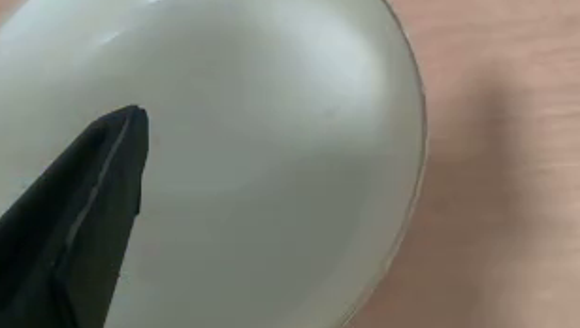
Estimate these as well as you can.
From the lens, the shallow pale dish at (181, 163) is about 218 millimetres away.
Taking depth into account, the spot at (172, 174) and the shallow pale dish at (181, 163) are 5 millimetres apart.
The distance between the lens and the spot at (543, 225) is 183 millimetres.
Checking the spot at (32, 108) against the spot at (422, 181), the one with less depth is the spot at (422, 181).
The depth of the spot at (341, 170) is 204 millimetres.
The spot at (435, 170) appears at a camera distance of 197 millimetres.
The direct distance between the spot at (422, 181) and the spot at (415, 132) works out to 16 millimetres.
